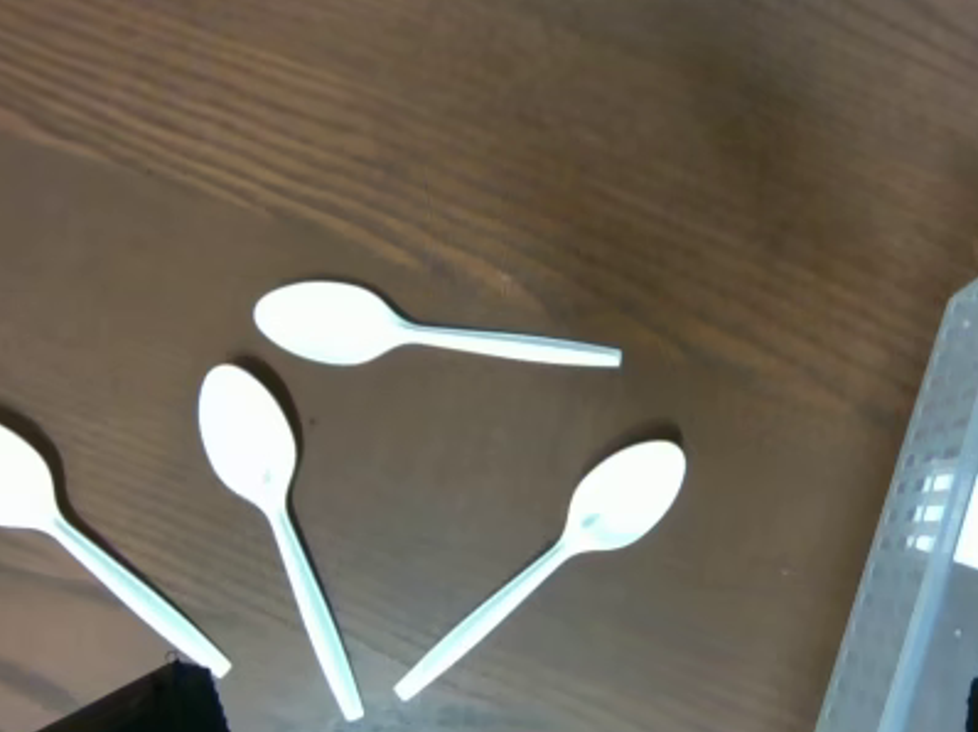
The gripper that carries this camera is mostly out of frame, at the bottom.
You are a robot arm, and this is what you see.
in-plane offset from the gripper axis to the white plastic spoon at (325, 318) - Left 4.7 inches / down 1.8 inches.
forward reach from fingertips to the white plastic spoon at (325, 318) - 11.1 inches.
